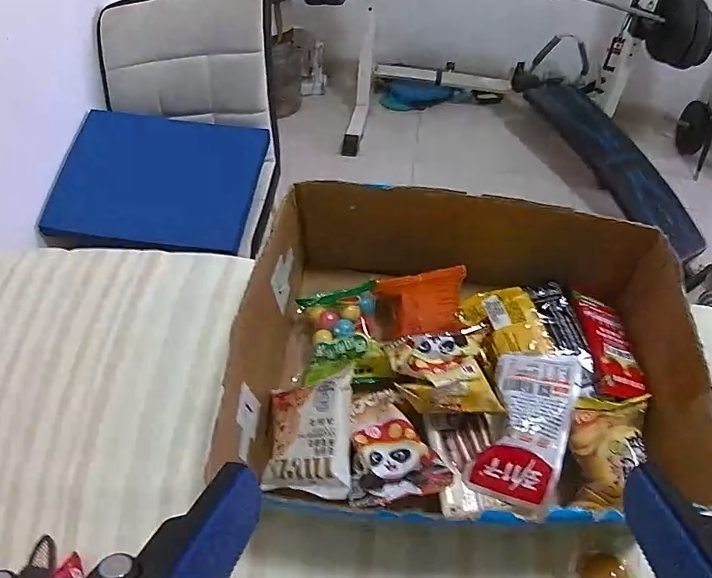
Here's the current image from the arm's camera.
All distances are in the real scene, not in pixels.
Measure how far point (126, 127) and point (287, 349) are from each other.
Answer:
Approximately 73.0 centimeters.
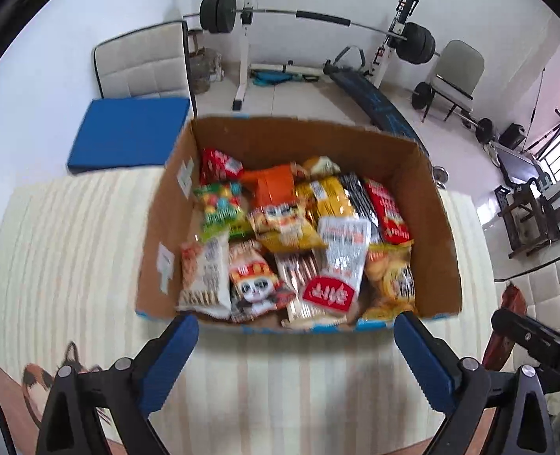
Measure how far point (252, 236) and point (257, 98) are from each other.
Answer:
Approximately 160.6 centimeters.
